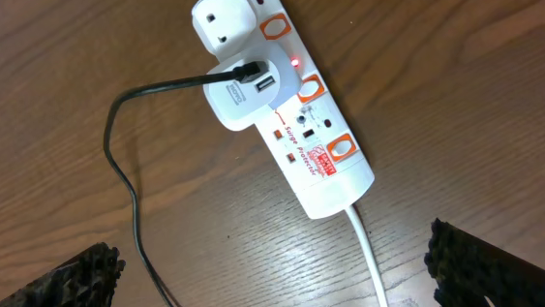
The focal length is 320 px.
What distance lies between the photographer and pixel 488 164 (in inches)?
10.52

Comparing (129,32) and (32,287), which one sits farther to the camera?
(129,32)

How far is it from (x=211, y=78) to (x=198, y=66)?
12.4 cm

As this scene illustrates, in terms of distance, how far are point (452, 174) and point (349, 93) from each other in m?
0.112

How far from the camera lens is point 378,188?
0.285 metres

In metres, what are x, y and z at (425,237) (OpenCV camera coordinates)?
(0.138, 0.076, 0.290)

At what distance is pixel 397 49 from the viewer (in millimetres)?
256

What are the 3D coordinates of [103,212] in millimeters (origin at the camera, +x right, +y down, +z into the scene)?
(-184, 64, 334)

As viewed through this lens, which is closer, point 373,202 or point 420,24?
point 420,24

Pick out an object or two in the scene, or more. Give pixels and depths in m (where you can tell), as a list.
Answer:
- cable [120, 168]
- white adapter [238, 94]: 0.222 m
- socket [325, 156]: 0.258 m
- small red light [296, 62]

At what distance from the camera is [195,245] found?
327 millimetres

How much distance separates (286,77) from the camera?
0.216 m

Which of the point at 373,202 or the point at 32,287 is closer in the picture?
the point at 32,287

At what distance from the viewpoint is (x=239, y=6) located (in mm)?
235

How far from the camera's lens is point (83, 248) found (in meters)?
0.350

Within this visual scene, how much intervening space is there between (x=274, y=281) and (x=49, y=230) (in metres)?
0.264

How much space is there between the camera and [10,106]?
1.052 feet

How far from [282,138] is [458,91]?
0.147 meters
